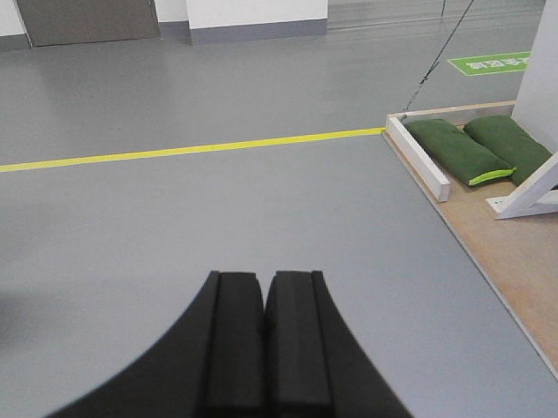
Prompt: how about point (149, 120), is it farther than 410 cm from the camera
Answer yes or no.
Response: No

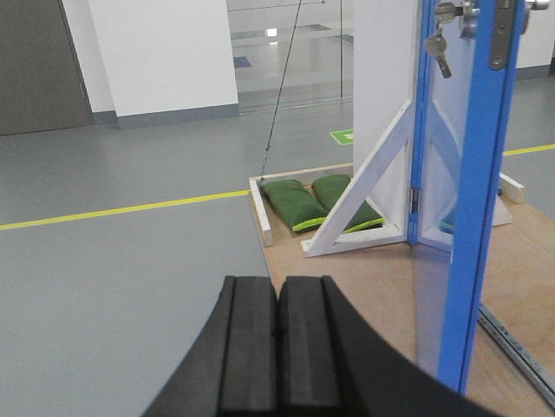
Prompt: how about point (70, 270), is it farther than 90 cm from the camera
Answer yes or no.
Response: Yes

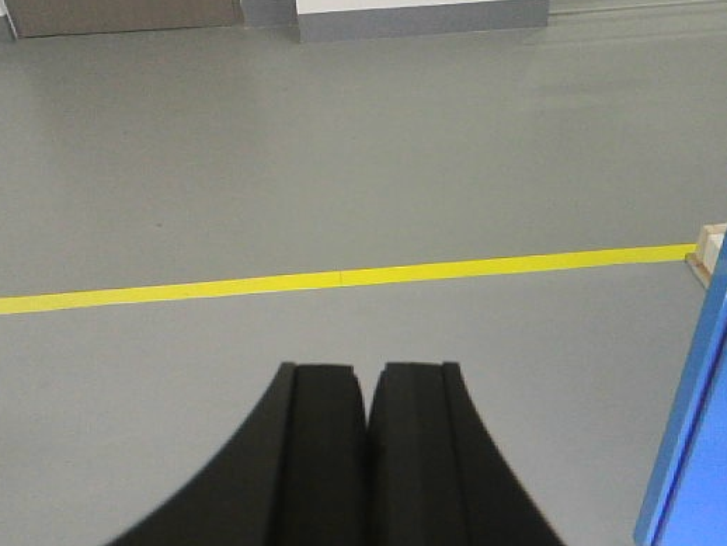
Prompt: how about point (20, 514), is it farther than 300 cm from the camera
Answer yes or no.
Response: No

